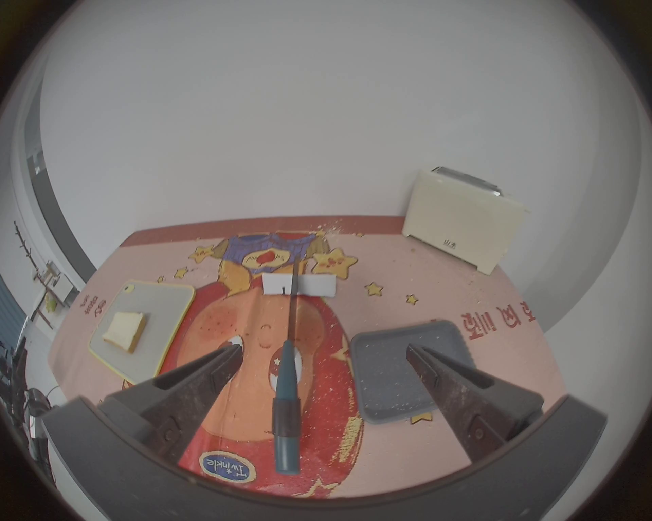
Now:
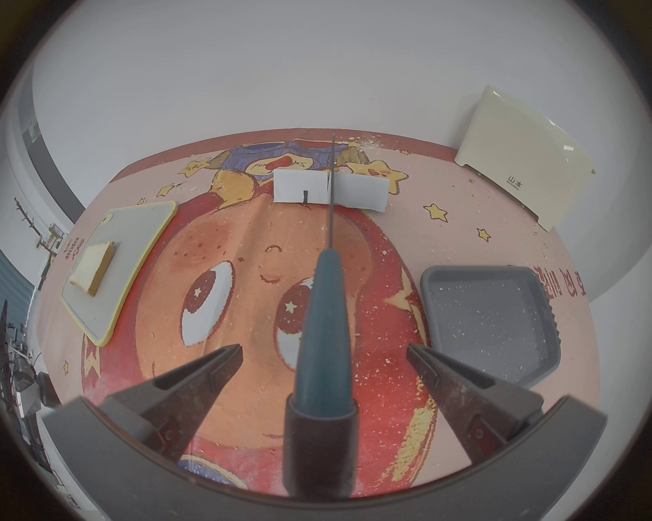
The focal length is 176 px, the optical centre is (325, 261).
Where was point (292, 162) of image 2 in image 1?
[275, 256]
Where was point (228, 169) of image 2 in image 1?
[229, 260]
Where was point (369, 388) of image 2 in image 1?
[321, 404]
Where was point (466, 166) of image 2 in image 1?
[410, 236]
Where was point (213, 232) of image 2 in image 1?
[225, 314]
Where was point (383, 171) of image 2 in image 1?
[339, 259]
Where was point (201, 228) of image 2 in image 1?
[217, 310]
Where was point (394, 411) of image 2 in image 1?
[336, 417]
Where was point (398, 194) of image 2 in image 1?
[347, 279]
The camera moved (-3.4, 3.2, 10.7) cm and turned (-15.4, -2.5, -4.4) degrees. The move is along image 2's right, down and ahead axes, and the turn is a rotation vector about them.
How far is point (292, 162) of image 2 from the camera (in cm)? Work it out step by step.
In image 1: (275, 256)
Lens distortion: too large to triangulate
Depth ~ 23.1 cm
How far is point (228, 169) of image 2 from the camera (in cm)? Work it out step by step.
In image 1: (229, 260)
Lens distortion: too large to triangulate
Depth ~ 22.9 cm
